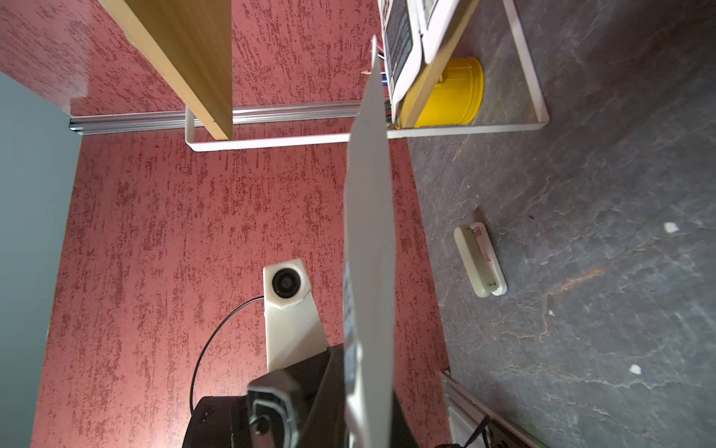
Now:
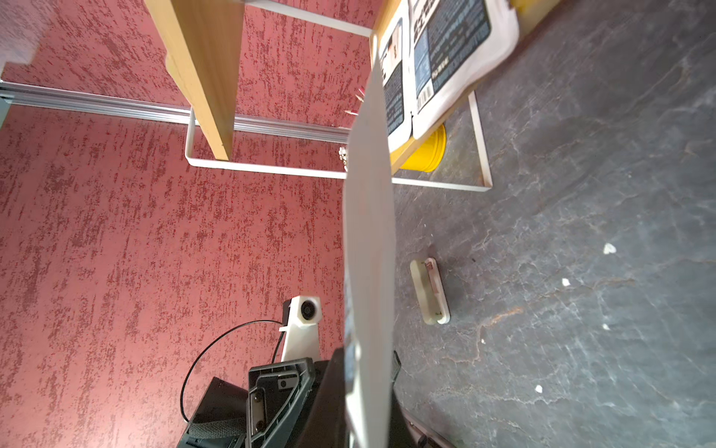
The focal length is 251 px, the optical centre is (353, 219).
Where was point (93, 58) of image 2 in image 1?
[131, 78]
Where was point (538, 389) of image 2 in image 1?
[635, 369]
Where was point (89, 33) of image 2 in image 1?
[122, 54]
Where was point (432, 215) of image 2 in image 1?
[476, 173]
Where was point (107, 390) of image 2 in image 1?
[187, 371]
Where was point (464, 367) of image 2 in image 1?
[529, 343]
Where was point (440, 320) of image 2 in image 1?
[495, 292]
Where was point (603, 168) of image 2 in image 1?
out of view
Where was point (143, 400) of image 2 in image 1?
[216, 379]
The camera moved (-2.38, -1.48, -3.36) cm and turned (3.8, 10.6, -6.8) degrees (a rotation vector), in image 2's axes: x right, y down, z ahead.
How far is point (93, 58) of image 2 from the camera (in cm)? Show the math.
Same point in image 1: (131, 78)
Lens distortion: small, but non-square pixels can throw off triangulation
Depth ≈ 56.2 cm
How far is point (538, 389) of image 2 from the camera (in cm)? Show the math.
Same point in image 1: (635, 369)
Lens distortion: small, but non-square pixels can throw off triangulation
Depth ≈ 27.4 cm
